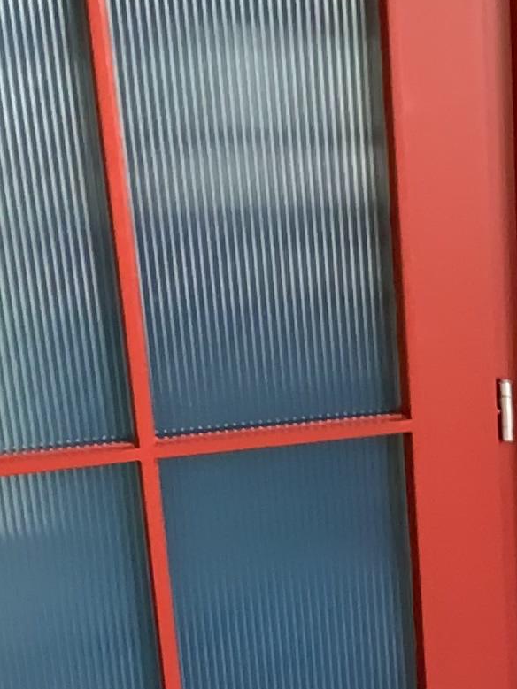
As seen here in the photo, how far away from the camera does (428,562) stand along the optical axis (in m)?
2.06

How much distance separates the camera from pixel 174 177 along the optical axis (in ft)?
6.47

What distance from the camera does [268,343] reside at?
6.60 ft

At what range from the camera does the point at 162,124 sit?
1952mm

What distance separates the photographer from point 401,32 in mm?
1925

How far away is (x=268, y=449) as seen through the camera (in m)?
1.98

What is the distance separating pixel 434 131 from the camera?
1954 mm

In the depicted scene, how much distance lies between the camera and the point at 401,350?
202 cm
